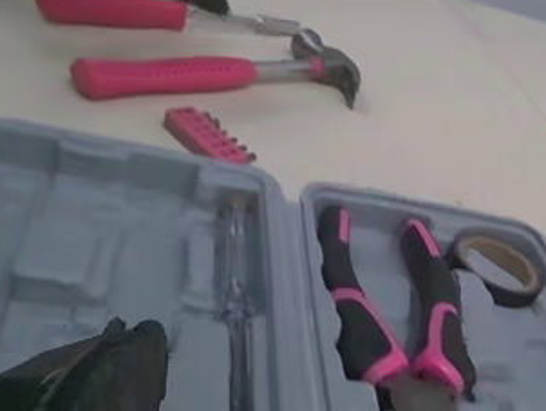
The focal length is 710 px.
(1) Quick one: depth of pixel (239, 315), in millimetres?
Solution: 242 millimetres
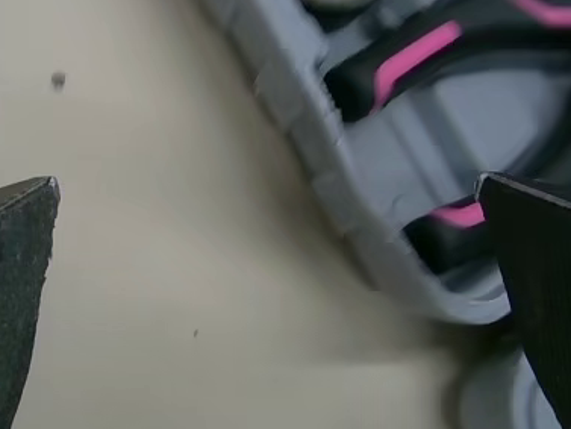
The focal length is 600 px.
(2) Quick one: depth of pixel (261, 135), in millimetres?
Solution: 127 millimetres
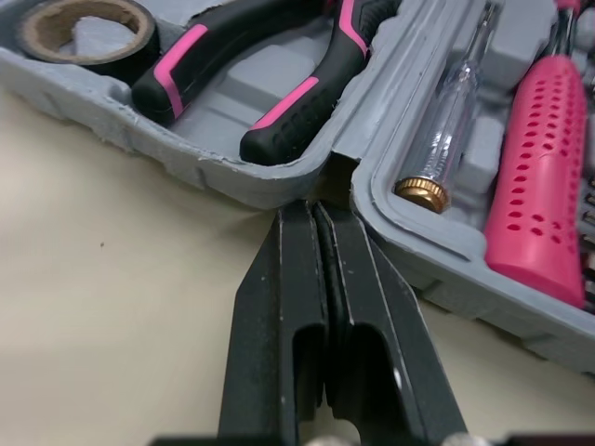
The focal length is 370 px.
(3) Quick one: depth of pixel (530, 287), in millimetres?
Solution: 77 millimetres
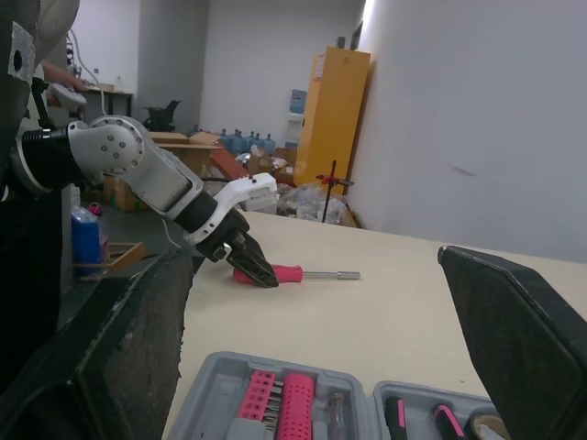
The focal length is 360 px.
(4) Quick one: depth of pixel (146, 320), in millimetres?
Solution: 67 millimetres
